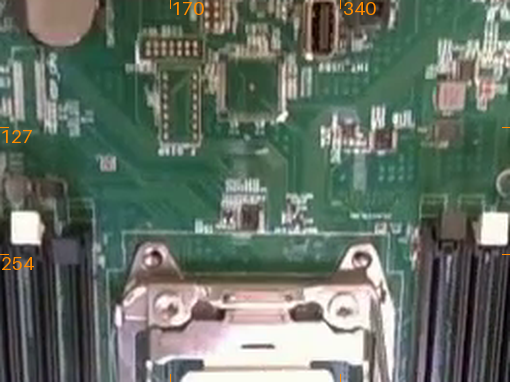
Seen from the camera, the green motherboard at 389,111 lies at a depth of 19.9 cm.
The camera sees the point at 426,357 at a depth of 21.0 cm.
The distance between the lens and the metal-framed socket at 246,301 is 20.1 cm.
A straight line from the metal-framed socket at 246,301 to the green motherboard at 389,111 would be 6.2 cm long.
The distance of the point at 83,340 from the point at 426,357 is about 9.4 cm.
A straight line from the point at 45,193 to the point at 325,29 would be 8.4 cm long.
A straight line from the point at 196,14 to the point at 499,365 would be 12.5 cm long.
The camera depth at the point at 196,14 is 19.2 cm.
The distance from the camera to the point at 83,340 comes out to 20.7 cm.
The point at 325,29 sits 18.1 cm from the camera.
